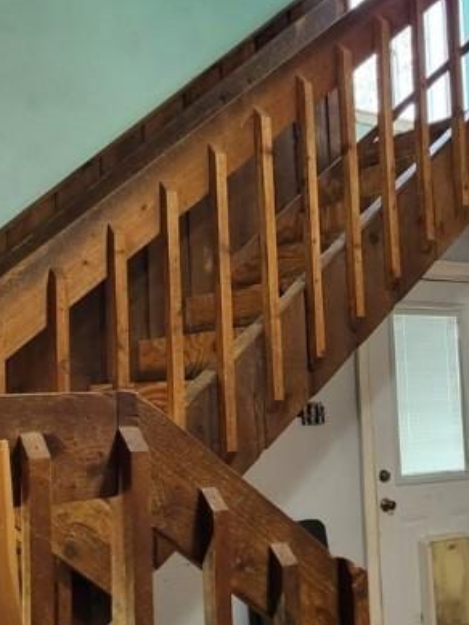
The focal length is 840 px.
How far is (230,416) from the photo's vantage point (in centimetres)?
218

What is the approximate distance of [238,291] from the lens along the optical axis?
2.77 m

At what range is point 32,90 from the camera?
3.10 metres

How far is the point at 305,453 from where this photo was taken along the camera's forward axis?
12.7 ft

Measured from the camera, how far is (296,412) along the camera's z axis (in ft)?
7.76

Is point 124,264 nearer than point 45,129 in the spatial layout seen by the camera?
Yes

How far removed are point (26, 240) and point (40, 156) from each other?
0.34 metres

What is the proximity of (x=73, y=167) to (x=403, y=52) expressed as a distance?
2.20 m

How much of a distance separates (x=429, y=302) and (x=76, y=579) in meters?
2.90

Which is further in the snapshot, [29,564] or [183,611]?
[183,611]

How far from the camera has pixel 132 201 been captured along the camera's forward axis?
2.11 m

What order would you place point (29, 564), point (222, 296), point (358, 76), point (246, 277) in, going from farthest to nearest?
point (358, 76)
point (246, 277)
point (222, 296)
point (29, 564)

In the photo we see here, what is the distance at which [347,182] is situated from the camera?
8.12ft

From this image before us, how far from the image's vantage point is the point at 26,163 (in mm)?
3062

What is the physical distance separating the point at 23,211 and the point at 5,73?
0.51 meters

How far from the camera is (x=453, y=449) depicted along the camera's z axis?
177 inches

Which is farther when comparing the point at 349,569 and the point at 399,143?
the point at 399,143

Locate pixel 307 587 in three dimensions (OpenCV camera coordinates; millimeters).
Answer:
(151, 571, 1757)

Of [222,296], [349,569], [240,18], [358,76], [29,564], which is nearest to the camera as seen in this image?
[29,564]

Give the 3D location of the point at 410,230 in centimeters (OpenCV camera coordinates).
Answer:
(55, -26, 269)

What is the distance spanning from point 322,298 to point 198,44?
1.64m

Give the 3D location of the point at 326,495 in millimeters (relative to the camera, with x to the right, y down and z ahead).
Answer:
(428, 853, 3945)

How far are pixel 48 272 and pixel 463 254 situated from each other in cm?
306
